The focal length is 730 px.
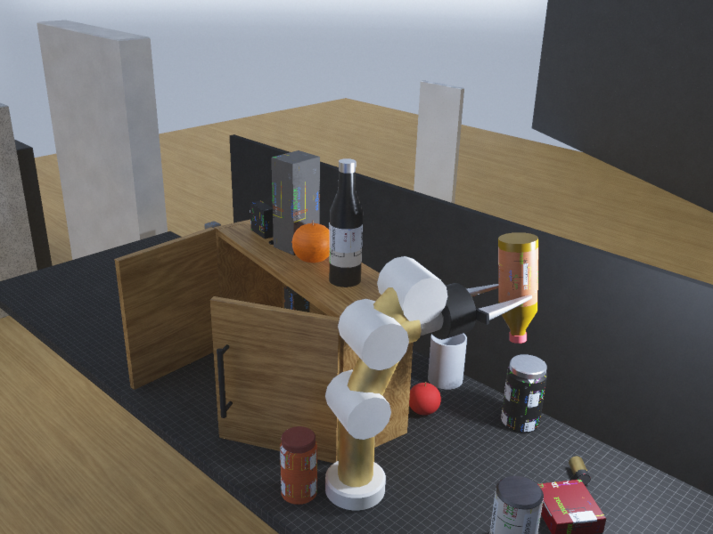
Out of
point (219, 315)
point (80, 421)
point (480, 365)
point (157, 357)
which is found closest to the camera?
point (219, 315)

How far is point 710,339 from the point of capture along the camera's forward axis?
1500 mm

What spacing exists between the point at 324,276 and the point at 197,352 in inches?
17.47

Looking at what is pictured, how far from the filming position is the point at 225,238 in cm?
157.0

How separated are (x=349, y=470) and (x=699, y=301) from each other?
800 millimetres

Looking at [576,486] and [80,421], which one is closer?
[576,486]

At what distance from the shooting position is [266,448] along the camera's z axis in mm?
1395

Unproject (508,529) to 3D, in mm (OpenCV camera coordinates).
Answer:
(237, 409, 1144)

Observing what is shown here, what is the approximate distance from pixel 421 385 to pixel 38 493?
1.408 m

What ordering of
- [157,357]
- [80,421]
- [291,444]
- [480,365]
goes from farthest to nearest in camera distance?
[80,421], [480,365], [157,357], [291,444]

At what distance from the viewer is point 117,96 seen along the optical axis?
2249 millimetres

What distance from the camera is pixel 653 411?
1.638 metres

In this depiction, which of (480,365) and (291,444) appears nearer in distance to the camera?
(291,444)

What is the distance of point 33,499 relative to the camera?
2221mm

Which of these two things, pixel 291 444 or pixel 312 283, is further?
pixel 312 283

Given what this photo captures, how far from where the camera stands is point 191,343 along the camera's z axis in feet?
5.386

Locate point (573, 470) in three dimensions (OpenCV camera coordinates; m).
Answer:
(0.395, 0.371, 1.338)

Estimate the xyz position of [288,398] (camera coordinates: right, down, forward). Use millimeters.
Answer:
(-124, 238, 1331)

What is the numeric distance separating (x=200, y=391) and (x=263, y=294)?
11.11 inches

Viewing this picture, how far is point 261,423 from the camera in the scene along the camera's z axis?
1374 millimetres

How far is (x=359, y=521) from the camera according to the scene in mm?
1231

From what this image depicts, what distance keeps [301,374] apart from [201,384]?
0.379 meters

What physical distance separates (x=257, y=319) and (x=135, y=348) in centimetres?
38.5
